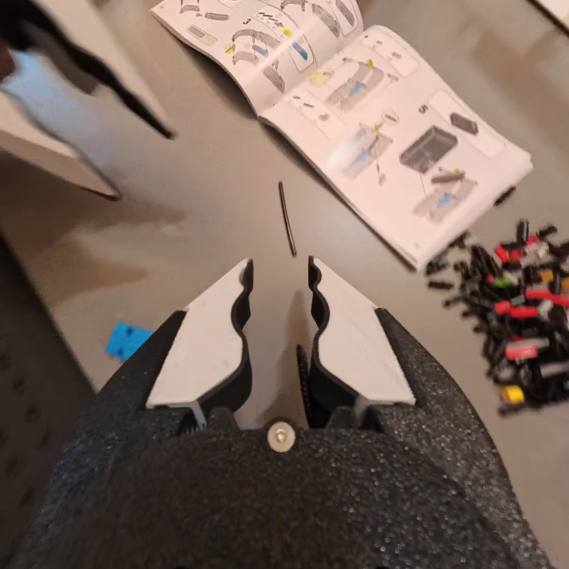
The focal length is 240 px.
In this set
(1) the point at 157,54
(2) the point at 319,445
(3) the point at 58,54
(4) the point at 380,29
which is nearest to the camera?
(2) the point at 319,445

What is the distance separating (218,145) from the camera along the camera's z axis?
0.694ft

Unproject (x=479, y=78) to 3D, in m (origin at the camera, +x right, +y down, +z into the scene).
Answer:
(0.167, -0.176, 0.205)

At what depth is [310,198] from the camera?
197 mm

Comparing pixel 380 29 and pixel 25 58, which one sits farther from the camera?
pixel 25 58

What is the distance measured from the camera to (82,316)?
190mm

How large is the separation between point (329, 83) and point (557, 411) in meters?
0.291

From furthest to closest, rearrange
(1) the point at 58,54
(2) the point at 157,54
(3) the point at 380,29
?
(2) the point at 157,54, (3) the point at 380,29, (1) the point at 58,54

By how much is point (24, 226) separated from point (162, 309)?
0.151 meters

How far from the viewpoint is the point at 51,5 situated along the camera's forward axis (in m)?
0.107

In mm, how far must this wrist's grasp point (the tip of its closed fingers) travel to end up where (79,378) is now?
174

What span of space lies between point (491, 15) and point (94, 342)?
1.449 ft

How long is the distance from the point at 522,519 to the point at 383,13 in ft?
1.153

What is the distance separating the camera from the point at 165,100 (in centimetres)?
22.4

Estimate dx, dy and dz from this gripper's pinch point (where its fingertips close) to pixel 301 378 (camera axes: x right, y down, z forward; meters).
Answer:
(0.013, 0.083, 0.018)

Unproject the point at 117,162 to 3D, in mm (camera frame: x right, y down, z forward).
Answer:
(-150, -109, 215)

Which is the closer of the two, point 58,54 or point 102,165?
point 58,54

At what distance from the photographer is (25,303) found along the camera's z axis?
0.604ft

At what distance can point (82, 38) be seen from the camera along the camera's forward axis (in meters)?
0.113

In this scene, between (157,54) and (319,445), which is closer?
(319,445)

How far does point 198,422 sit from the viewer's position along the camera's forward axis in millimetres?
65

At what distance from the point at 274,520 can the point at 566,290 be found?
238 millimetres

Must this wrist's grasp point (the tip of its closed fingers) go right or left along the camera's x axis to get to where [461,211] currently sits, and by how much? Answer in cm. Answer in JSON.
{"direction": "right", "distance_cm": 13.5}

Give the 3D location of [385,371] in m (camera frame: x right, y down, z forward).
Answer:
(0.029, 0.026, 0.070)

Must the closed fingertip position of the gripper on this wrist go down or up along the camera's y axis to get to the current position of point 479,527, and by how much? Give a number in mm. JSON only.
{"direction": "down", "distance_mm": 56}

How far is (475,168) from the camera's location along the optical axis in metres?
0.188

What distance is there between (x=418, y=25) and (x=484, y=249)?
0.218 metres
